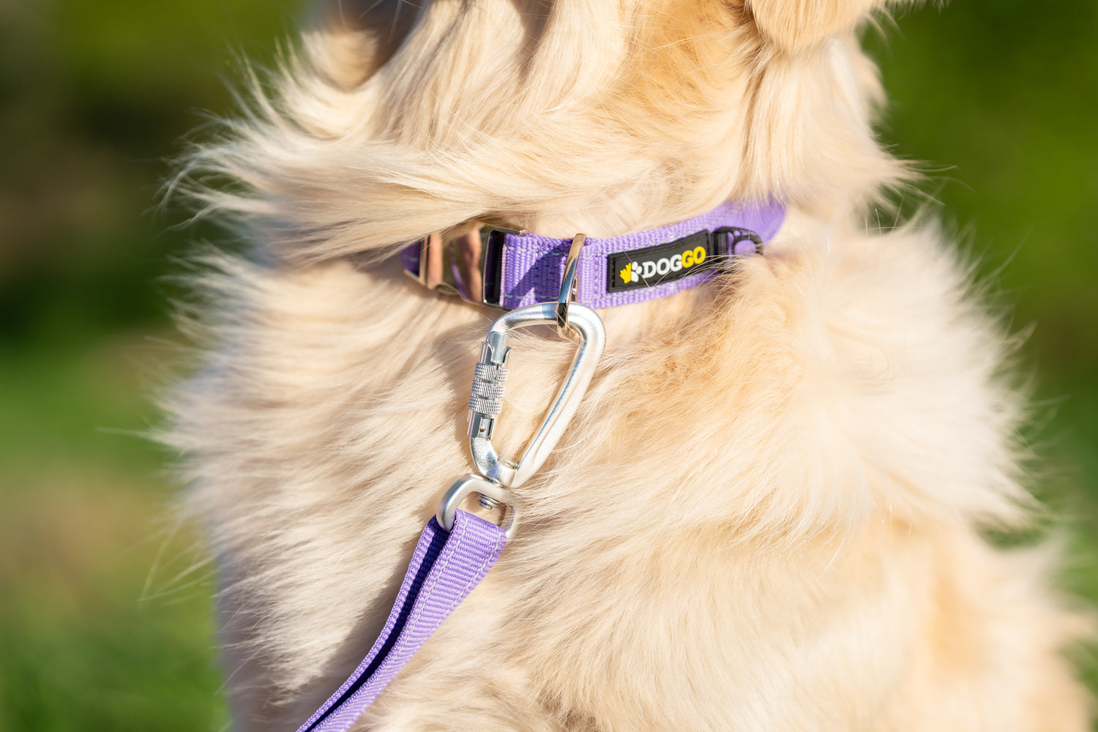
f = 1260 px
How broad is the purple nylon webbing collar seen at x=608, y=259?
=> Looks like 0.023 m.
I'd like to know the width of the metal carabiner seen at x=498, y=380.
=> My estimate is 0.038 m.
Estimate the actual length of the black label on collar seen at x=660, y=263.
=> Looks like 0.041 m.
